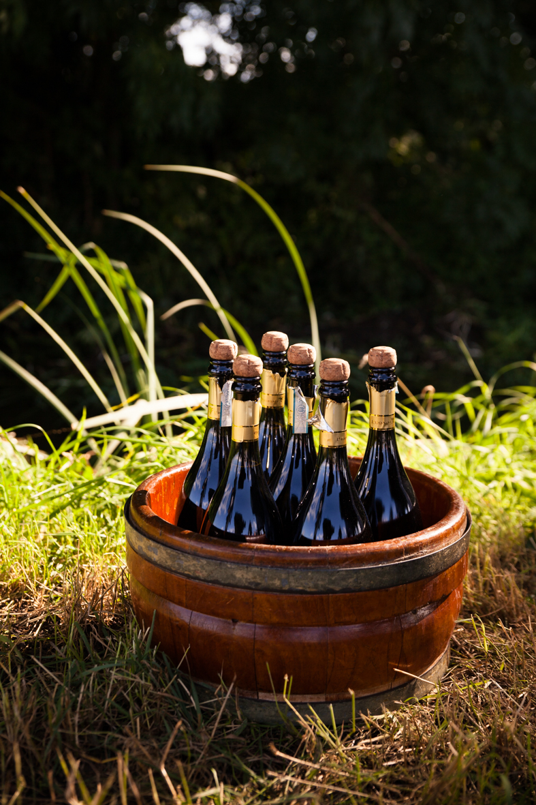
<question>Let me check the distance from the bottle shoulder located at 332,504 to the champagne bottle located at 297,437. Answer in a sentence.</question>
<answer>The segment joining the bottle shoulder located at 332,504 and the champagne bottle located at 297,437 has a length of 116 millimetres.</answer>
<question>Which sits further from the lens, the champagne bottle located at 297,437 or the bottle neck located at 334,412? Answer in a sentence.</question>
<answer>Of the pair the bottle neck located at 334,412 and the champagne bottle located at 297,437, the one farther out is the champagne bottle.</answer>
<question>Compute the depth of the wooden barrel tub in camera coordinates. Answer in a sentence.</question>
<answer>Along the camera's viewing axis, the wooden barrel tub is 840 millimetres out.</answer>
